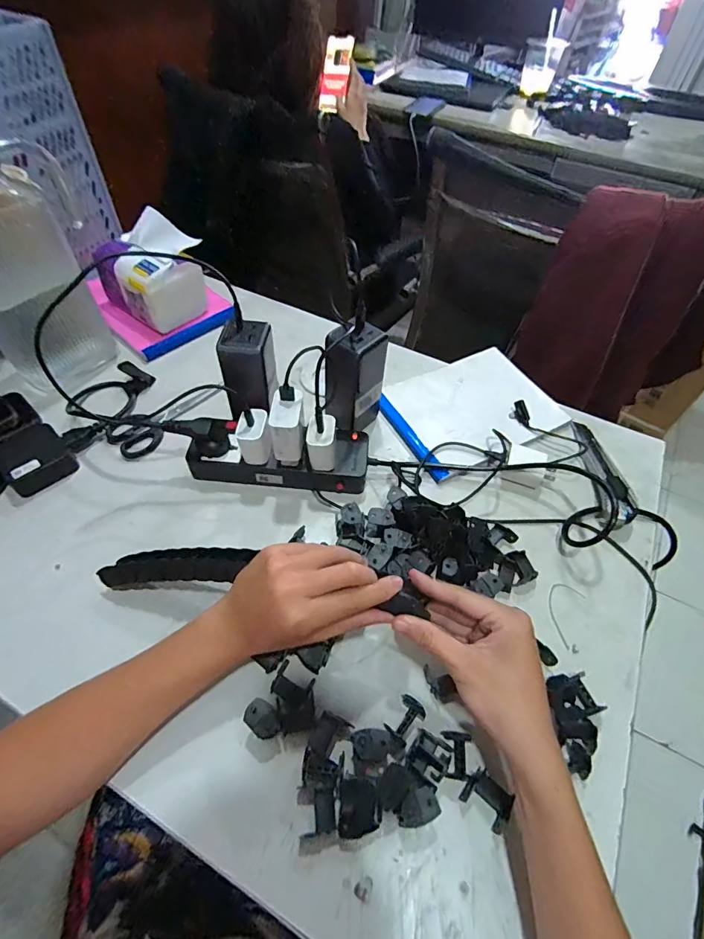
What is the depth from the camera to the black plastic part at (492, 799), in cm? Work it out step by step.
Opposite edges: (467, 775), (510, 816)
Physical size parallel to the image plane ≈ 4.5 cm
Size in pixels = √((510 − 467)² + (816 − 775)²) = 59 px
Focal length ≈ 430 px
Depth = focal length × physical size / size in pixels = 430 × 4.5 / 59 = 32.8 cm
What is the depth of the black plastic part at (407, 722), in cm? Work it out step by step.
Opposite edges: (417, 700), (392, 742)
Physical size parallel to the image plane ≈ 4.0 cm
Size in pixels = √((417 − 392)² + (742 − 700)²) = 49 px
Depth = focal length × physical size / size in pixels = 430 × 4.0 / 49 = 35.1 cm
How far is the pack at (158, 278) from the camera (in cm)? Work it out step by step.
Opposite edges: (102, 245), (203, 314)
Physical size parallel to the image plane ≈ 17.8 cm
Size in pixels = √((203 − 102)² + (314 − 245)²) = 122 px
Depth = focal length × physical size / size in pixels = 430 × 17.8 / 122 = 62.7 cm
